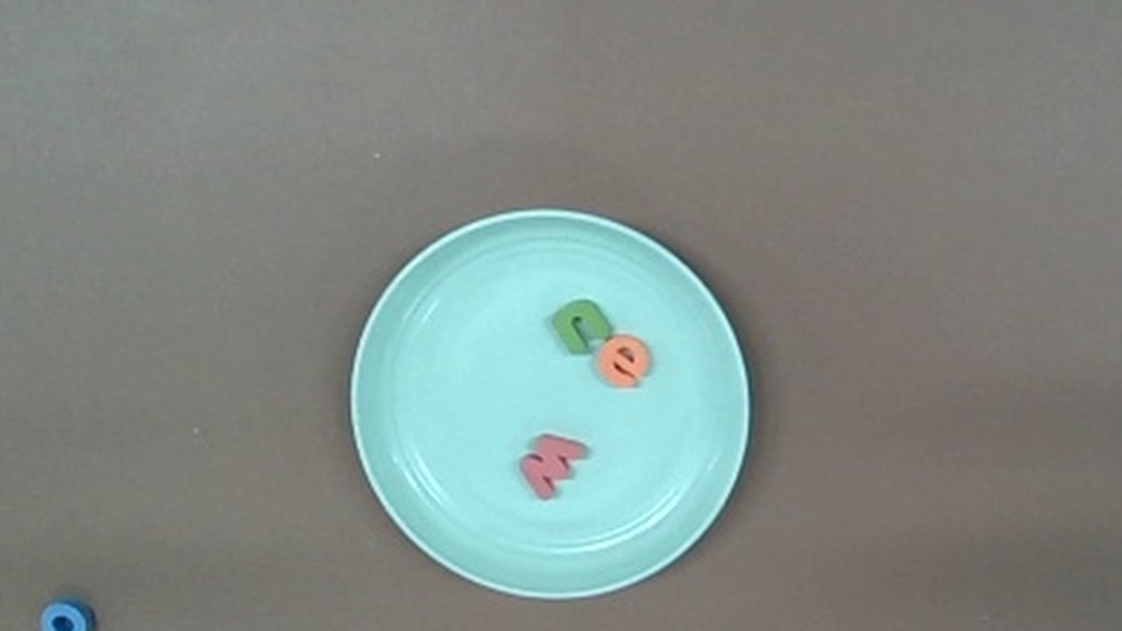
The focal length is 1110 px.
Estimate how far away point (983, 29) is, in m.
0.533
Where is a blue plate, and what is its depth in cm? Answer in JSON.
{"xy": [466, 375], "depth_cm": 56.8}
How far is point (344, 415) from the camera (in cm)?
58.0
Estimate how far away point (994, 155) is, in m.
0.547
